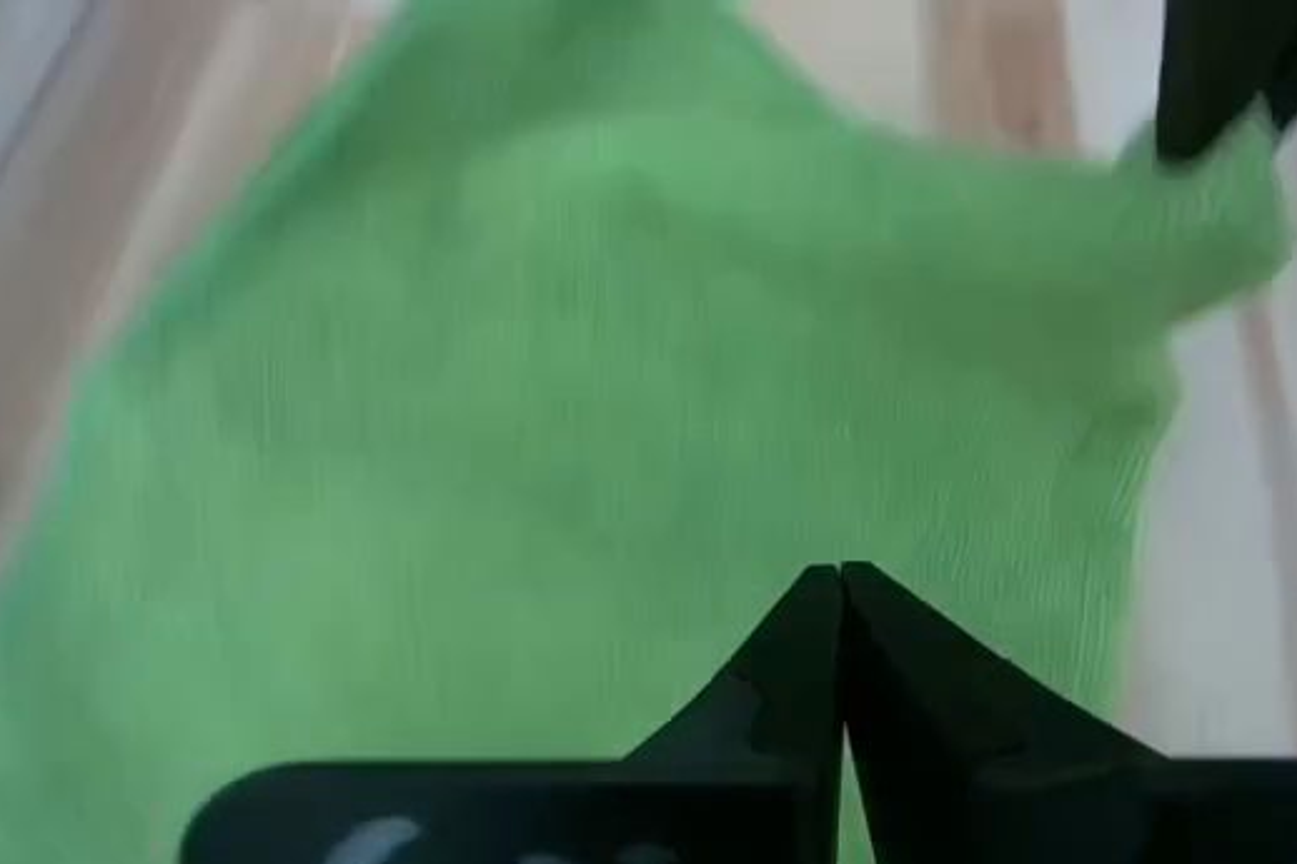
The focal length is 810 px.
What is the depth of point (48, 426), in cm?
16.0
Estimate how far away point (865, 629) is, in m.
0.084
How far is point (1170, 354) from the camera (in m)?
0.191
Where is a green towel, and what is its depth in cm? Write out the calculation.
Position in the image: (614, 339)
Opposite edges: (61, 450), (1153, 450)
Size in pixels = 1153 − 61 = 1092 px
Physical size ≈ 22.5 cm
Depth = focal length × physical size / size in pixels = 810 × 22.5 / 1092 = 16.7 cm
